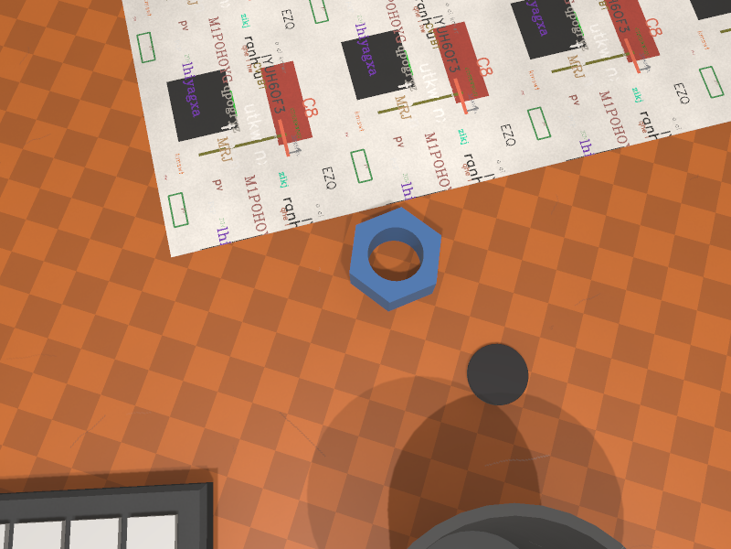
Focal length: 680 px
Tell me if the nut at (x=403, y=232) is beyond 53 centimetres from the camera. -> no
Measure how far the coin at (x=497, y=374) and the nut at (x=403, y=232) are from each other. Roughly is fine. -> 6 centimetres
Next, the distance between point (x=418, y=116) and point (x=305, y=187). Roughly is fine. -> 6 centimetres
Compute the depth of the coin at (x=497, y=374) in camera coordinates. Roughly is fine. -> 25 centimetres
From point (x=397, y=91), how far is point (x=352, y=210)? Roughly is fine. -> 6 centimetres
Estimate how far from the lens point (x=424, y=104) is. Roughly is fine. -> 28 centimetres
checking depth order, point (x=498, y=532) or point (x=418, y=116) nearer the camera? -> point (x=498, y=532)
